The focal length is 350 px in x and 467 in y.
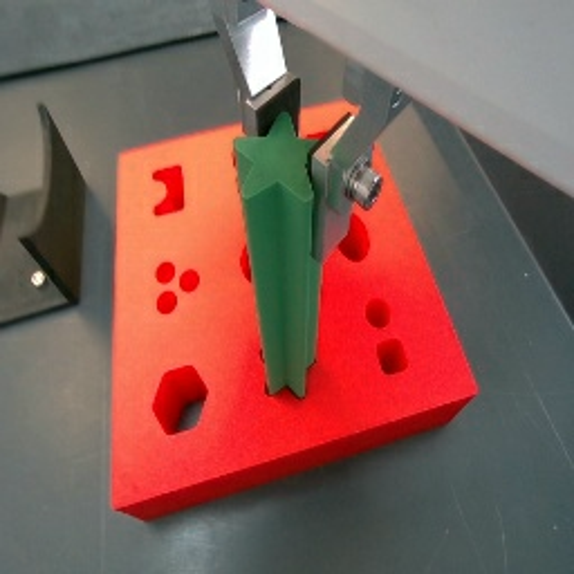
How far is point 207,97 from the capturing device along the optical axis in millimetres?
423

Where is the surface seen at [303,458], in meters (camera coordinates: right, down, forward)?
(0.015, 0.084, 0.227)

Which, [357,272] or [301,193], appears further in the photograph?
[357,272]

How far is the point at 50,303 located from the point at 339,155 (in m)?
0.294

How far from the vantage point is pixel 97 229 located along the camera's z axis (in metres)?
0.346

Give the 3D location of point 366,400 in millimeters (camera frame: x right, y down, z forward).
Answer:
(55, 54, 222)

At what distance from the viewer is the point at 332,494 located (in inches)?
9.65

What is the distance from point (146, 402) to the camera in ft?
0.738

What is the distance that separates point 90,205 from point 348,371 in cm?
29.3

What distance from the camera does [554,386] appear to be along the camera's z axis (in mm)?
271

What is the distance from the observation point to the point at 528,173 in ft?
1.034

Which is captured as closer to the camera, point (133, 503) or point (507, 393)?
point (133, 503)

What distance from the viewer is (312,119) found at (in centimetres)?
32.6

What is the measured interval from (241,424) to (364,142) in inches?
6.05

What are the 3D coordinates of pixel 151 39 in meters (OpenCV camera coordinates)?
(-0.174, -0.251, 0.468)

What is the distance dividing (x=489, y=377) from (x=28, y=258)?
415 mm

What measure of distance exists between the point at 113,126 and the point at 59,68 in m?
0.133

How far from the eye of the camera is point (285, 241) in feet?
0.472

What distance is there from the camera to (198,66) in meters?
0.450

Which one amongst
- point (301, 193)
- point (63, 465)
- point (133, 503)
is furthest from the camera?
point (63, 465)

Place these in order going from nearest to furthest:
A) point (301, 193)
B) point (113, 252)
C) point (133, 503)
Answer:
point (301, 193), point (133, 503), point (113, 252)

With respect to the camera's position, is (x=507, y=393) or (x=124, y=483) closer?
(x=124, y=483)

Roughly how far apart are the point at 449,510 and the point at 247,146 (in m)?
0.227
